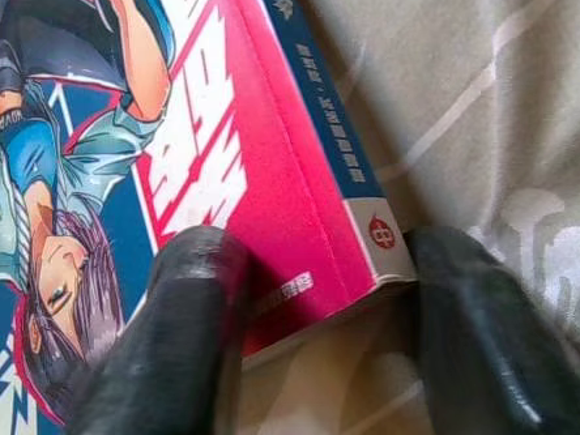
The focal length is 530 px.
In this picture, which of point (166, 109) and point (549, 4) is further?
point (166, 109)

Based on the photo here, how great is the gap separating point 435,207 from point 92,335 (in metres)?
0.101

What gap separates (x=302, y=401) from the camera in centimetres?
10.5

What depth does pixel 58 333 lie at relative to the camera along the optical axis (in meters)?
0.156

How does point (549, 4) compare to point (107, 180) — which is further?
point (107, 180)

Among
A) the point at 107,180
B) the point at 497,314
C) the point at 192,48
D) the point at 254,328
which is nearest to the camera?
the point at 497,314

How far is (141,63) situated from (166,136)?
0.022 m

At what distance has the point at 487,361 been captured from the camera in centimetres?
6.7

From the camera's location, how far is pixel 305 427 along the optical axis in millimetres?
105

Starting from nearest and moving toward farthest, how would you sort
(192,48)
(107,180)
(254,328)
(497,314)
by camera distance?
(497,314), (254,328), (192,48), (107,180)

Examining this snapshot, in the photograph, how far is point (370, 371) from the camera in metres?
0.097

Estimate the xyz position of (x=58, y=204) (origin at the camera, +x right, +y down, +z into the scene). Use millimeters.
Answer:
(-69, -4, 160)

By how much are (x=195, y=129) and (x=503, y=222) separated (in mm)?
71

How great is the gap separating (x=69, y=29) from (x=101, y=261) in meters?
0.071

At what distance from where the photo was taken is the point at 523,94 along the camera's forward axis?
0.276 ft

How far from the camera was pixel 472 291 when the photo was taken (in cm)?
7.6

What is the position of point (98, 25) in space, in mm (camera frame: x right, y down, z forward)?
(-53, -53, 151)

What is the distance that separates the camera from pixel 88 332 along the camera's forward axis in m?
0.145

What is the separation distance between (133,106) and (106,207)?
2.8 centimetres

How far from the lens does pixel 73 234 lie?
15.4 centimetres

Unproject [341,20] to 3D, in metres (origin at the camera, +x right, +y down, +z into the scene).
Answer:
(0.010, -0.040, 0.106)

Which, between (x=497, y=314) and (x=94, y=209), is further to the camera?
(x=94, y=209)

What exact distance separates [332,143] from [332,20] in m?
0.032
